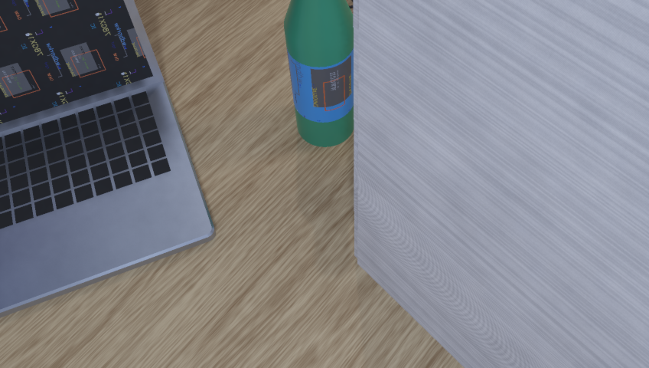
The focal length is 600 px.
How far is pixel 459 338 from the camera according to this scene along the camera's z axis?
1.491 ft

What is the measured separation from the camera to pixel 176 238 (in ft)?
1.794

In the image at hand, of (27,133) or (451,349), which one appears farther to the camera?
(27,133)

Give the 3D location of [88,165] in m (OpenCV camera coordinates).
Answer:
(-0.233, -0.018, 0.595)

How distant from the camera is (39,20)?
22.49 inches

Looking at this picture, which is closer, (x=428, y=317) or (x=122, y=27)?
(x=428, y=317)

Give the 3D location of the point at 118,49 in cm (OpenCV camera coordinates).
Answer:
(-21.0, -13.7, 61.4)

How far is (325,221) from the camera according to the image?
1.846 ft

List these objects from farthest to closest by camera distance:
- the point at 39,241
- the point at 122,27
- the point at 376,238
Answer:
the point at 122,27
the point at 39,241
the point at 376,238

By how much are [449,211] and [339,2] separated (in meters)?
0.218

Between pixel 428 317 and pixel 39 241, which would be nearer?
pixel 428 317

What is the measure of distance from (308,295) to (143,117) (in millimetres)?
260

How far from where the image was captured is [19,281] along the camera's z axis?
530 millimetres

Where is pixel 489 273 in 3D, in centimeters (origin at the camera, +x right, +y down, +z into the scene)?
(9.7, 5.2, 35.4)

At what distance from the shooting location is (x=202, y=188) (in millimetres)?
589

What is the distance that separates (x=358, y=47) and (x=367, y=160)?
9.0 centimetres

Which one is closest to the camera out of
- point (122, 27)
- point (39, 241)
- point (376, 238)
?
point (376, 238)

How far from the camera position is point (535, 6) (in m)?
0.209

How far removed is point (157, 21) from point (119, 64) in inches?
4.72

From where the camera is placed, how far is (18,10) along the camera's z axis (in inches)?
22.04

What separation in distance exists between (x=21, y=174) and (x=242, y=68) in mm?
252

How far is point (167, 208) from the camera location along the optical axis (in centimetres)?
56.4

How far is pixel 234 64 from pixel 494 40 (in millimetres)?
480
